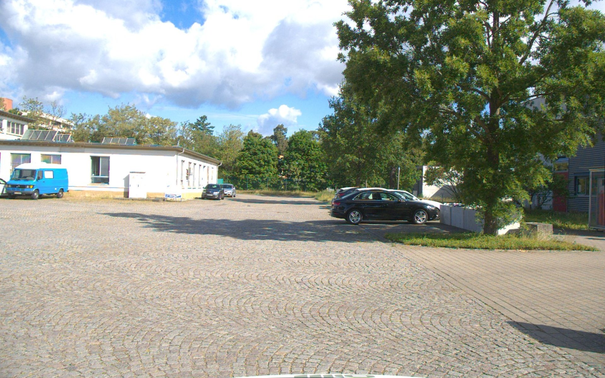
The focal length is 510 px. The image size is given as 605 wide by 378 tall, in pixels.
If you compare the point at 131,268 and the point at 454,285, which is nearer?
the point at 454,285

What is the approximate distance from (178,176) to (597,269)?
36.2 meters

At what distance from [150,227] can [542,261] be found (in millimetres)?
13654

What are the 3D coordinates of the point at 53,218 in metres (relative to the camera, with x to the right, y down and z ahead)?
(-10.77, 1.30, 21.60)

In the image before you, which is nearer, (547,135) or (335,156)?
(547,135)

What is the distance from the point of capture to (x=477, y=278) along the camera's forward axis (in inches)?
343

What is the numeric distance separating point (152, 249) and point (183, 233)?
4.81 m

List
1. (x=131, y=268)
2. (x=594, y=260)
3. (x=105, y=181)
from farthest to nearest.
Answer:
(x=105, y=181) → (x=594, y=260) → (x=131, y=268)

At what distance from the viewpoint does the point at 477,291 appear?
7.63 meters

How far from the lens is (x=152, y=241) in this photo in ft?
45.0

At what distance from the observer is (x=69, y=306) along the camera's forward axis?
637 cm

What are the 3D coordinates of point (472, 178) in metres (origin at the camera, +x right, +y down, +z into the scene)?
(4.57, -0.20, 14.06)

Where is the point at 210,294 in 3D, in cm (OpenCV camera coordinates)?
(-135, 145, 713)

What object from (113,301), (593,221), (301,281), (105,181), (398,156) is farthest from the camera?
(105,181)

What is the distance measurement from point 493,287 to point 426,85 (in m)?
5.24

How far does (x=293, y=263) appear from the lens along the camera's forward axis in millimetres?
10133

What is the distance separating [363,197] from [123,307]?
16361mm

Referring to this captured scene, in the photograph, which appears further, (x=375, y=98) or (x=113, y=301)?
(x=375, y=98)

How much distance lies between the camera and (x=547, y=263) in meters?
10.7

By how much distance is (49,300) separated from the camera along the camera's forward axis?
21.4ft

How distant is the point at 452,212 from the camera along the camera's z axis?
21295mm

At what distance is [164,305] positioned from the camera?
20.9 feet

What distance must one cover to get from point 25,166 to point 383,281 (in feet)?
113
